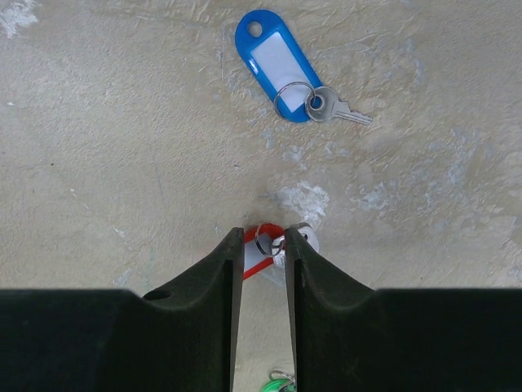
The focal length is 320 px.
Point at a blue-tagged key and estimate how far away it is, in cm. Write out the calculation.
Location: (269, 51)
Edges: (258, 79), (301, 51)
Apparent size = sqrt((301 - 258)^2 + (79 - 51)^2) = 51 px
Real size ≈ 2.1 cm
Distance = focal length * real size / apparent size = 320 * 2.1 / 51 = 13.2 cm
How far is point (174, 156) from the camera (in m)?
0.143
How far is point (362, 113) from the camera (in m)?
0.145
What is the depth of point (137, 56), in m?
0.128
